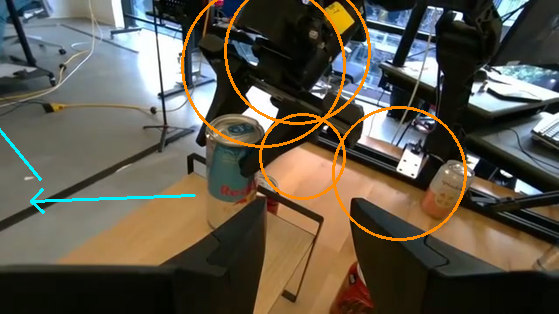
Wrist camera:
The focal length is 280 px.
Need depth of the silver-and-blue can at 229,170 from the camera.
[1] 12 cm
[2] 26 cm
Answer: [2]
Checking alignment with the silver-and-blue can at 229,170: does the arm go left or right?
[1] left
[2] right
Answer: [1]
